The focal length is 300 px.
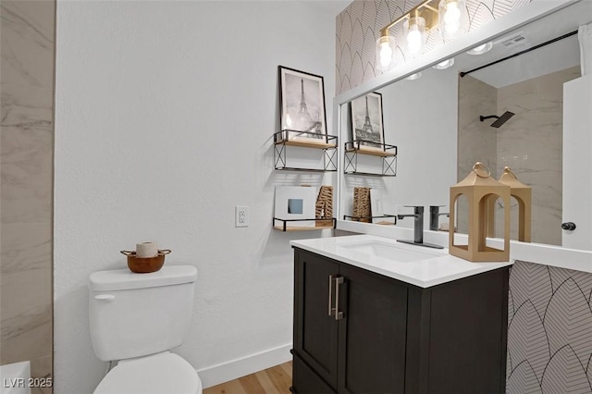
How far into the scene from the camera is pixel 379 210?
1840 mm

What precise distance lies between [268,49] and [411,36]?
861mm

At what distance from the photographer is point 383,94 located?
181 cm

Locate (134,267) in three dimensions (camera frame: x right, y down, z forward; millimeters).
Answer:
(-756, 332, 1405)

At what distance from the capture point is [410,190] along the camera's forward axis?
165cm

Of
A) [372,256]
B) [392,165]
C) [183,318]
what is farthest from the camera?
[392,165]

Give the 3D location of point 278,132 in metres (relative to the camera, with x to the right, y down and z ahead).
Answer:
(-0.11, -0.41, 1.93)

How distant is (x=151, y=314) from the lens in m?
1.36

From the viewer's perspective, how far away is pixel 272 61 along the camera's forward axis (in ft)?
6.33

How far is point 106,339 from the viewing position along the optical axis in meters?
1.29

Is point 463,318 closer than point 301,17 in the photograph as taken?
Yes

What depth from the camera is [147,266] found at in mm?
1414

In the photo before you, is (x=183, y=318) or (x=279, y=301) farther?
(x=279, y=301)

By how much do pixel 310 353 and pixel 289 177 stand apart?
41.6 inches

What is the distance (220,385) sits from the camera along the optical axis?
1753 mm

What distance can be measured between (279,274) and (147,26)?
63.5 inches

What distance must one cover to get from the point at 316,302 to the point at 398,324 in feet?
1.57

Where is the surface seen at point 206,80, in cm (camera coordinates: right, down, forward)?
(-51, -67, 172)

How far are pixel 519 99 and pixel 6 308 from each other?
2270mm

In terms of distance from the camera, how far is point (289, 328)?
2.03 m

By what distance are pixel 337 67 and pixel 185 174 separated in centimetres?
132

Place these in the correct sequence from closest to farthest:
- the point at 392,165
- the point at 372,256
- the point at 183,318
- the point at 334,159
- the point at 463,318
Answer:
the point at 463,318, the point at 372,256, the point at 183,318, the point at 392,165, the point at 334,159

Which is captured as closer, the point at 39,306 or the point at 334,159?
the point at 39,306
